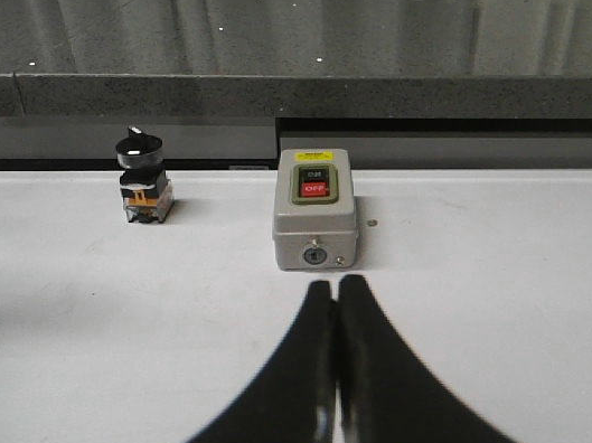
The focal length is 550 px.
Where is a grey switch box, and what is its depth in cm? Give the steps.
Location: (316, 207)
Edge pixels: (273, 209), (356, 209)
Apparent span = 356 − 273 = 83 px
Physical span ≈ 5.7 cm
Depth = focal length × physical span / apparent span = 550 × 5.7 / 83 = 37.8 cm
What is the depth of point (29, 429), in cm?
28.5
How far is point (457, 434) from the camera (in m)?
0.062
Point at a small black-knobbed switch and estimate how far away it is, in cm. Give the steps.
Location: (141, 181)
Edge pixels: (134, 126), (152, 222)
Apparent span = √((152 − 134)² + (222 − 126)²) = 98 px
Physical span ≈ 7.8 cm
Depth = focal length × physical span / apparent span = 550 × 7.8 / 98 = 43.8 cm
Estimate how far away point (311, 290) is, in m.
0.103
